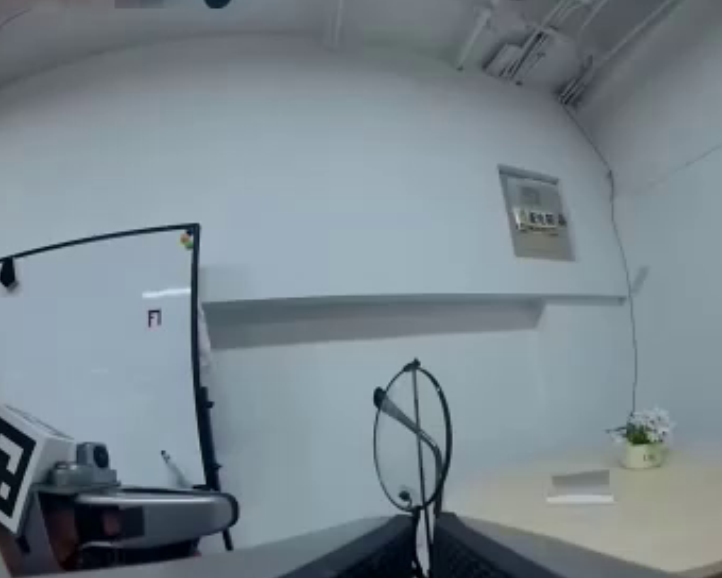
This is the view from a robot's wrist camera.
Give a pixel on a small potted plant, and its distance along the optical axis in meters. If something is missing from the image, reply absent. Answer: (642, 436), 0.65 m
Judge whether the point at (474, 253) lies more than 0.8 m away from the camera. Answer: Yep.
